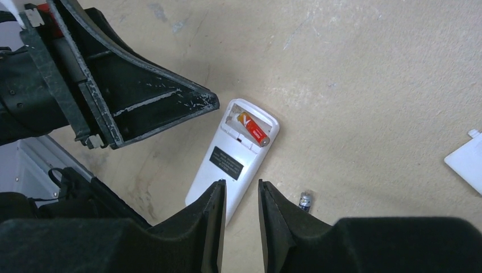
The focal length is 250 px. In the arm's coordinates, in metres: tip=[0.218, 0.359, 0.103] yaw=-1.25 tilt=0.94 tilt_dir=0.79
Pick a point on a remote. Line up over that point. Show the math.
Remote: at (233, 159)
Going straight down, the gripper lands at: (294, 168)
Gap right in the image ≈ -0.053 m
Gap up in the image ≈ 0.007 m
Image right, in the arm's axes = (cos(yaw), sin(yaw)) = (cos(-1.25), sin(-1.25)) = (0.315, -0.949)
Image up, in the arm's axes = (-sin(yaw), cos(yaw)) = (0.949, 0.315)
Move = gap right × image right + gap up × image up = -0.053 × (0.315, -0.949) + 0.007 × (0.949, 0.315) = (-0.010, 0.053) m
Target = tip + move = (0.218, 0.359) + (-0.010, 0.053) = (0.208, 0.412) m
Length of the move = √((-0.010)² + 0.053²) = 0.054 m
Lined up already (within 0.02 m)? 0.054 ≥ 0.02, so no
